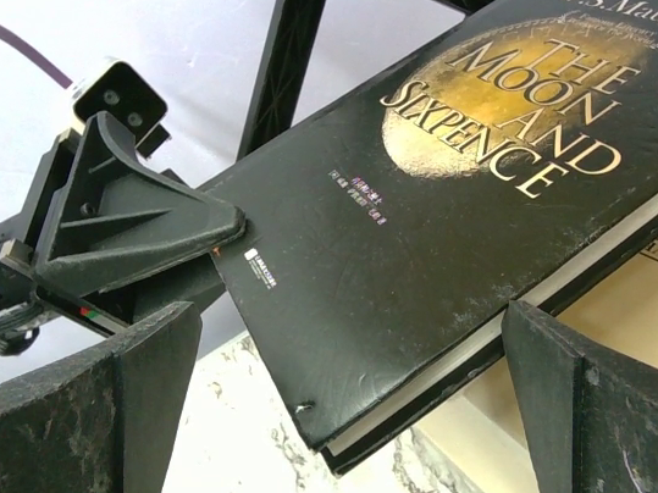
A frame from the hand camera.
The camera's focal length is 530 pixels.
<question>How far does the camera sit from the spot at x=88, y=365? In cm, please. No need to be exact.</question>
<answer>About 10cm.</answer>
<question>How far does the camera sit from the spot at x=584, y=469? In cm, please. No need to be exact.</question>
<answer>About 9cm.</answer>
<question>How far does the camera sit from the spot at x=99, y=137? In cm, please. No need to be exact.</question>
<answer>About 26cm.</answer>
